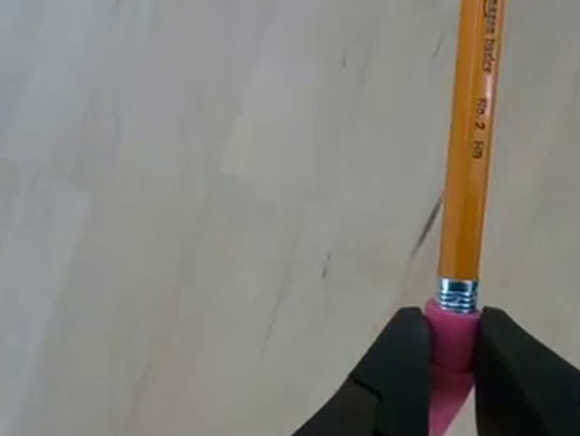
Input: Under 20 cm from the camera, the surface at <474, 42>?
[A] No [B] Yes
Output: B
